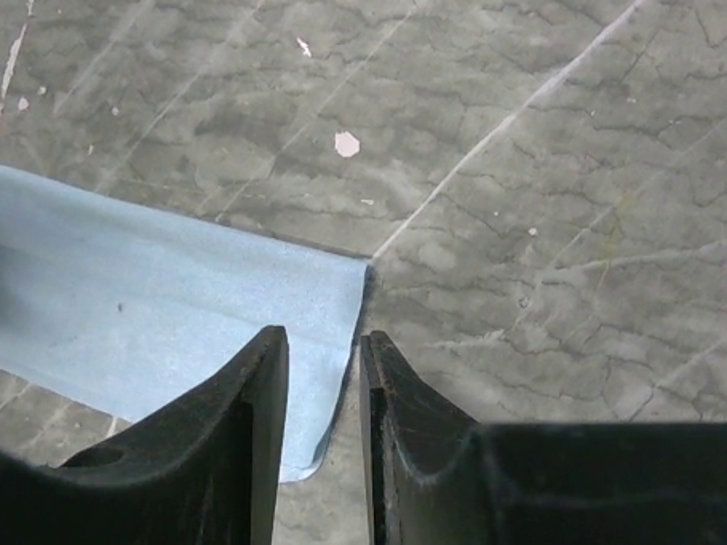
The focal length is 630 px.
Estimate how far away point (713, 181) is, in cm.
14.9
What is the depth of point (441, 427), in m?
0.09
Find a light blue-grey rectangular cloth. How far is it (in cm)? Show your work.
Position in the image: (109, 301)
Opposite edges: (122, 418), (175, 214)
Span in the image = √((175 − 122)² + (418 − 214)²) = 211 px
Actual span ≈ 6.8 cm
Depth = focal length × actual span ÷ span in the image = 630 × 6.8 ÷ 211 = 20.3 cm
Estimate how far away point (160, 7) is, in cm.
18.8
